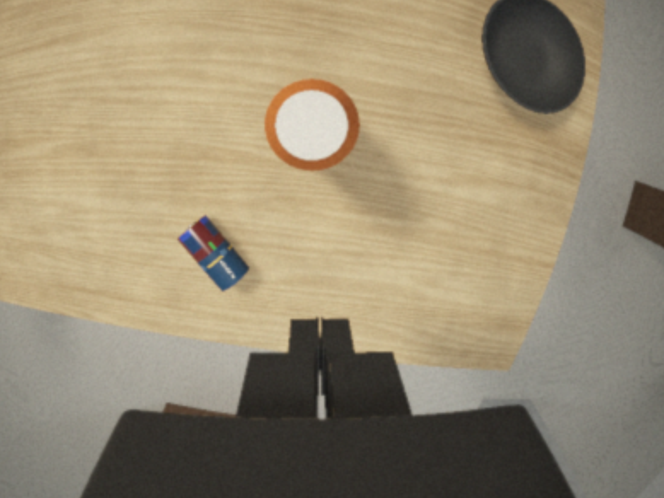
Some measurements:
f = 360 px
Operator: Give an estimate of the distance between the bowl at x=533, y=52 and the surface at x=58, y=118. Report lengths in inches. Answer in JSON.
Robot: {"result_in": 17.3}
Operator: Figure out whether the surface at x=11, y=43 or the bottle at x=311, y=125 is nearer the camera. Answer in JSON.
Robot: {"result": "bottle at x=311, y=125"}
Operator: Need depth of the surface at x=50, y=144 from the camera. Report lengths in inches. Answer in JSON.
Robot: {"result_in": 10.5}
